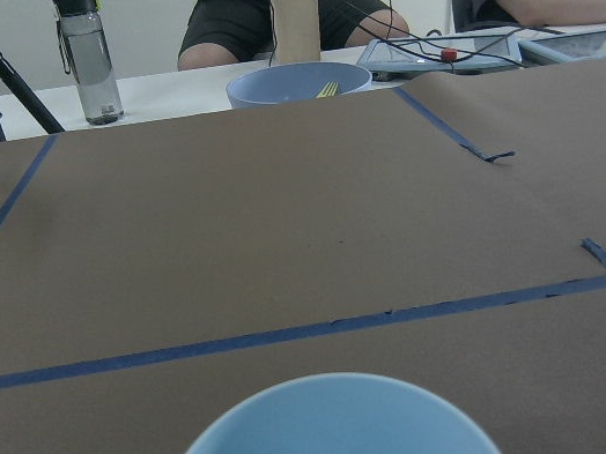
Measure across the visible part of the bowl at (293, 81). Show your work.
Actual size ≈ 19.6 cm
Edges: (226, 91), (369, 72)
Size in the image = sqrt((369 - 226)^2 + (91 - 72)^2) = 144 px
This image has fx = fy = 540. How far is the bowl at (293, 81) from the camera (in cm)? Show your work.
Distance from the camera = focal length * actual size / size in the image = 540 * 19.6 / 144 = 73.5 cm
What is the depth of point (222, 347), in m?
0.286
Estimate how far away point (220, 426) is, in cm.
17.5
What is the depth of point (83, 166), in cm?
52.5
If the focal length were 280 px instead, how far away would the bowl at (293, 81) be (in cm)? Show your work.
Distance from the camera = focal length * actual size / size in the image = 280 * 19.6 / 144 = 38.1 cm
